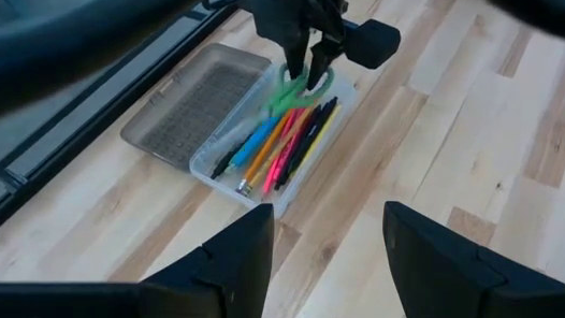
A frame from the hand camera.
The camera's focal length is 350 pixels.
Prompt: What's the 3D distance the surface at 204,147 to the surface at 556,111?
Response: Roughly 0.455 m.

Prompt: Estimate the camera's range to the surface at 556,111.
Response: The surface at 556,111 sits about 0.427 m away.

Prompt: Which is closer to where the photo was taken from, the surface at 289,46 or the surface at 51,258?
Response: The surface at 289,46, by the look of it.

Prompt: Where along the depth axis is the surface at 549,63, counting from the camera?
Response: I'd estimate 0.473 m.

